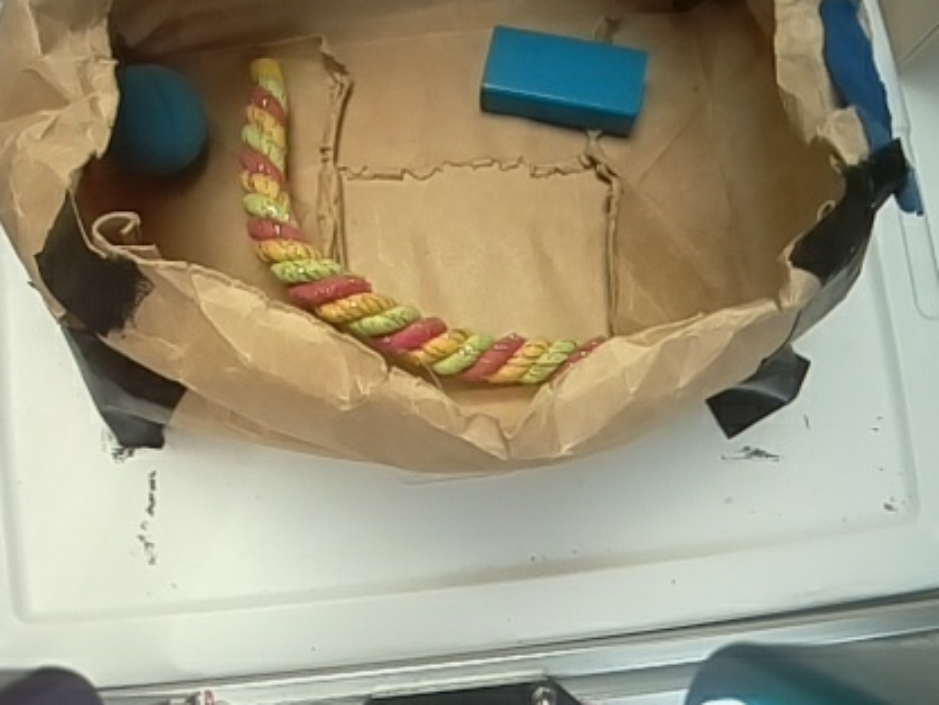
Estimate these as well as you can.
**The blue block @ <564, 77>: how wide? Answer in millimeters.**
Roughly 35 millimeters.

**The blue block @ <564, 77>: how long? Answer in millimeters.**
62 millimeters, roughly.

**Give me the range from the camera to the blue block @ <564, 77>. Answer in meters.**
Estimated at 0.283 meters.

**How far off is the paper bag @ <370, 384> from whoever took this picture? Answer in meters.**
The depth is 0.168 meters.

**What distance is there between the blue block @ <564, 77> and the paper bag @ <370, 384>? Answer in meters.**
Straight line: 0.189 meters.

